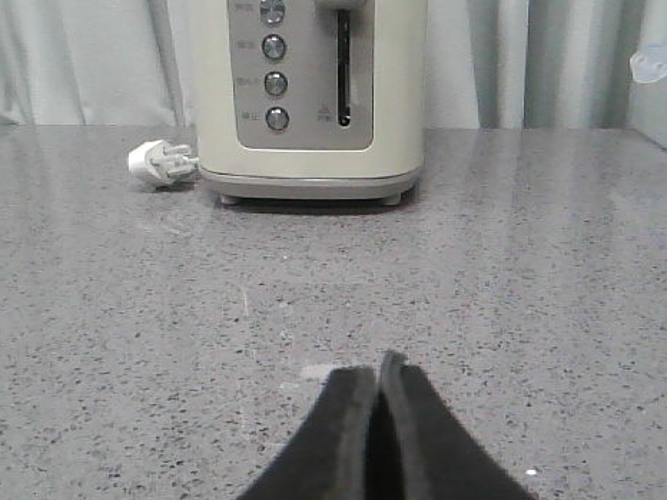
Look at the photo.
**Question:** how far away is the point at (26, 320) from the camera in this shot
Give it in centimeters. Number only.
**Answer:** 33.2

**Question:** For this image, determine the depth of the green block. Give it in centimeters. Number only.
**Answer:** not visible

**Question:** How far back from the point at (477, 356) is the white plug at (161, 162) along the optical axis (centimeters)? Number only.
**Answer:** 19.8

